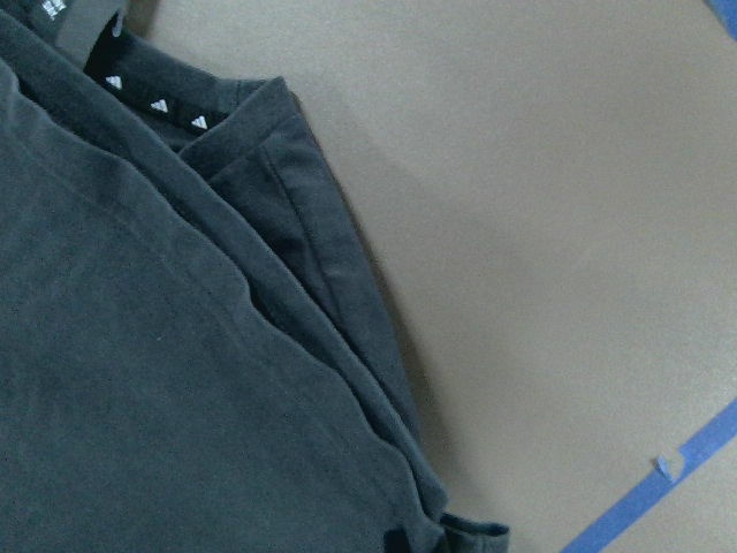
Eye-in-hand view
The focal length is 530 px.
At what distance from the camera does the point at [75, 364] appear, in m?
0.207 m.
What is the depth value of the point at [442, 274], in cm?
20.4 cm.
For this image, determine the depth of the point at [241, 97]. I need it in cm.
19.8 cm.
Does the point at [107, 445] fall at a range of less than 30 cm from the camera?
Yes.
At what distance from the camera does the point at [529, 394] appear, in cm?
20.3 cm.
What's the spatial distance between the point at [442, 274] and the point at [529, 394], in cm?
5.6 cm.
